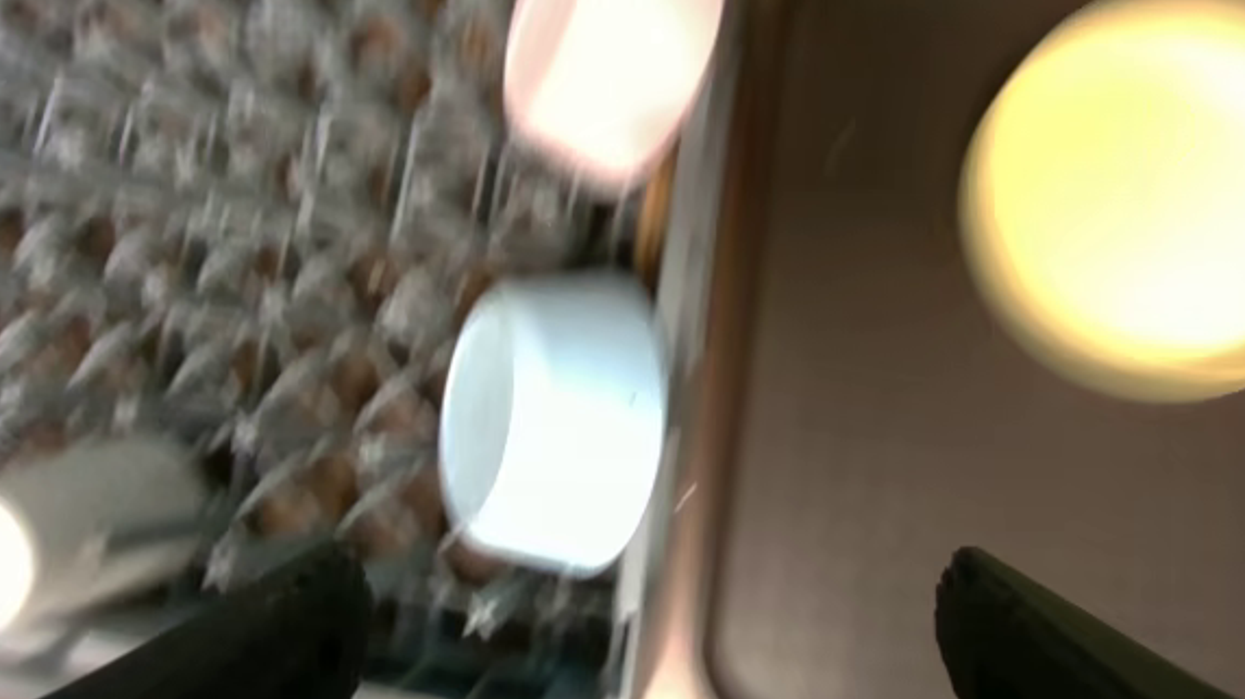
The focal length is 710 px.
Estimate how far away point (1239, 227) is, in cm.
33.0
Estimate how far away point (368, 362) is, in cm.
35.8
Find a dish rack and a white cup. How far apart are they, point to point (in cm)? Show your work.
Dish rack: at (251, 199), depth ≈ 36.9 cm
White cup: at (551, 430), depth ≈ 23.2 cm
Gap across the image ≈ 20.5 cm
Depth gap = 36.9 - 23.2 = 13.7 cm
Total distance = √(gap across the image² + depth gap²) = √(20.5² + 13.7²) = 24.7 cm
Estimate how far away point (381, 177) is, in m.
0.36
